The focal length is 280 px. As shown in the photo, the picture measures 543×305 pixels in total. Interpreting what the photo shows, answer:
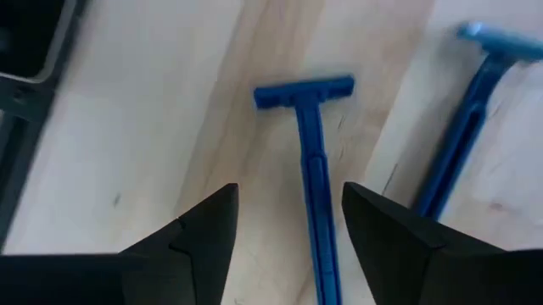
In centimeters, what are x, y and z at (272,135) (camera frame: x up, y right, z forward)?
(0.7, 0.1, 12.1)

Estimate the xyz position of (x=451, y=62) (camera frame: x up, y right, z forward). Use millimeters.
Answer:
(38, 78, 117)

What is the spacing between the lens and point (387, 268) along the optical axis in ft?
0.248

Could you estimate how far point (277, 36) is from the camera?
11.9cm

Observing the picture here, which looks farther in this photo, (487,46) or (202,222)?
(487,46)

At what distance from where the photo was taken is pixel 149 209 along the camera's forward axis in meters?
0.125

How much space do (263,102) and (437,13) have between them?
0.083m

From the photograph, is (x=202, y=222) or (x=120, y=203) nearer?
(x=202, y=222)

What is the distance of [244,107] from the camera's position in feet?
0.396

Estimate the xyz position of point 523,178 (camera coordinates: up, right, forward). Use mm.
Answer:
(-11, 109, 118)

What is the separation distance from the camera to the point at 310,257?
0.123m

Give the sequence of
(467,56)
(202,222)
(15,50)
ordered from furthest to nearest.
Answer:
(467,56)
(15,50)
(202,222)

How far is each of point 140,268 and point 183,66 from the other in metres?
0.100

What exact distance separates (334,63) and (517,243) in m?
0.112

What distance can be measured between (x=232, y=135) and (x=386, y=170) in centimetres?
6.9

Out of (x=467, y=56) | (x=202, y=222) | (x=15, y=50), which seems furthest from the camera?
(x=467, y=56)

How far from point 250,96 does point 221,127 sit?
0.061 feet

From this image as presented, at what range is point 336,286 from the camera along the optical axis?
0.121m

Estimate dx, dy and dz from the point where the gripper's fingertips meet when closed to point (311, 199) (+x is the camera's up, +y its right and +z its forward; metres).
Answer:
(-0.002, 0.007, 0.010)

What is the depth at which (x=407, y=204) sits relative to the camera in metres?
0.120

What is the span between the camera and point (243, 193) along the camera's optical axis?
0.403 ft

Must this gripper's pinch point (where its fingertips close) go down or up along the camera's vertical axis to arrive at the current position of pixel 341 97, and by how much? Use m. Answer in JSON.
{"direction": "up", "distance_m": 0.042}

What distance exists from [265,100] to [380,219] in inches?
2.54

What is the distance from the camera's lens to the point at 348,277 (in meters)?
0.123

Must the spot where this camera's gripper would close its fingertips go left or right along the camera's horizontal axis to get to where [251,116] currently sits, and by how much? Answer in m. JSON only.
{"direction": "left", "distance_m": 0.019}

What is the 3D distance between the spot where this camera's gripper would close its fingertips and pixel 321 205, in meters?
0.015
